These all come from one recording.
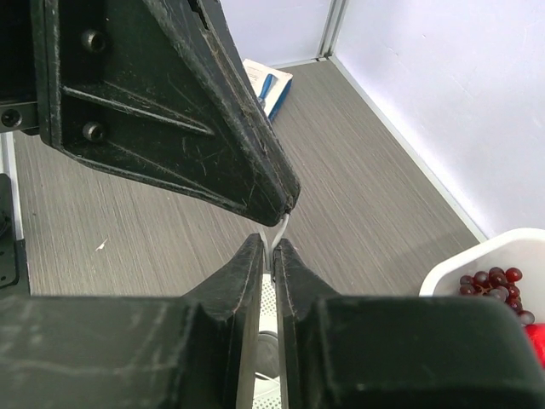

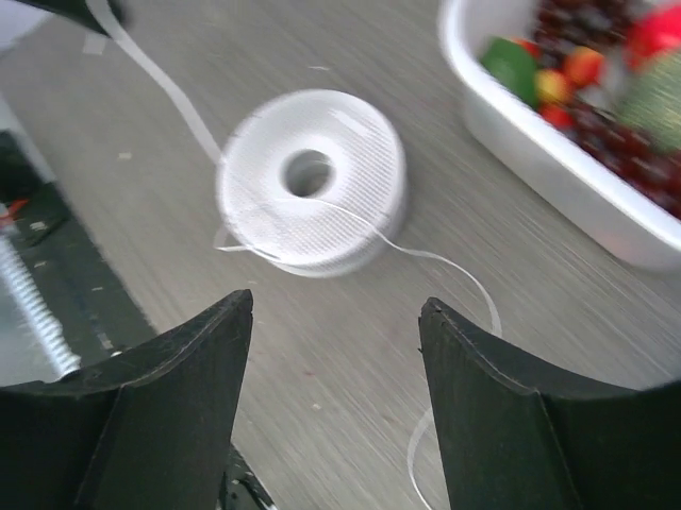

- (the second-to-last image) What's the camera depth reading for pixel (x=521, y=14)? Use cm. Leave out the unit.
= 47.1
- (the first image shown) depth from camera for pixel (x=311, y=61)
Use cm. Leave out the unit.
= 82.6
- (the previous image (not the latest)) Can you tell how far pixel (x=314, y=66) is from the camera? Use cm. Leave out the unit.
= 81.6
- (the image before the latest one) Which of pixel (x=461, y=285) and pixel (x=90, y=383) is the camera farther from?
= pixel (x=461, y=285)
